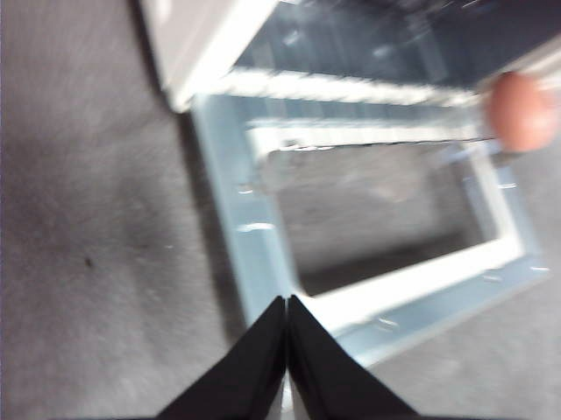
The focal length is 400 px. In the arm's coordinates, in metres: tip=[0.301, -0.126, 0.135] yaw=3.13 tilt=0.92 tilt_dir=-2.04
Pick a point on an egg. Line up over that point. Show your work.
Egg: pixel (521, 109)
Spot straight below the gripper: (183, 344)
Offset right in the picture ≈ 0.219 m
Offset up in the picture ≈ 0.178 m
Picture right, in the arm's axes = (cos(yaw), sin(yaw)) = (cos(3.13), sin(3.13)) = (-1.000, 0.012)
Picture up, in the arm's axes = (-sin(yaw), cos(yaw)) = (-0.012, -1.000)
Move = offset right × picture right + offset up × picture up = 0.219 × (-1.000, 0.012) + 0.178 × (-0.012, -1.000) = (-0.221, -0.175) m
Goal = tip + move = (0.301, -0.126) + (-0.221, -0.175) = (0.080, -0.301) m
Length of the move = √((-0.221)² + (-0.175)²) = 0.282 m
Lined up before moving (within 0.02 m)? 0.282 ≥ 0.02, so no
